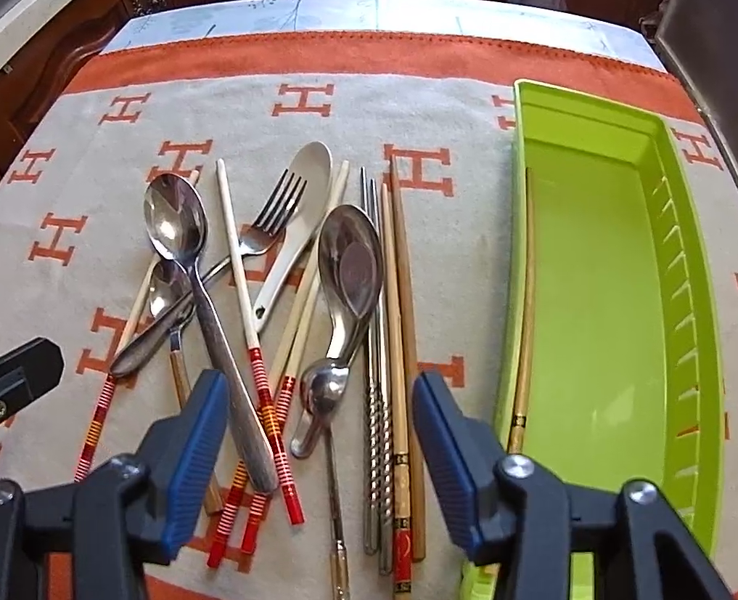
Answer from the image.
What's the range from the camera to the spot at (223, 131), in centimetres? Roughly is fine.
31 centimetres
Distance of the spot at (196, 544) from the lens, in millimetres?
182 millimetres
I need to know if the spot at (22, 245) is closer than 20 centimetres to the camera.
no
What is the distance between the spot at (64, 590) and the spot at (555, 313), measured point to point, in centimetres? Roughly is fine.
31 centimetres
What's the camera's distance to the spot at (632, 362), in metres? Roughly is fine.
0.22 metres
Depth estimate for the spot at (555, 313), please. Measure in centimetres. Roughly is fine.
23 centimetres
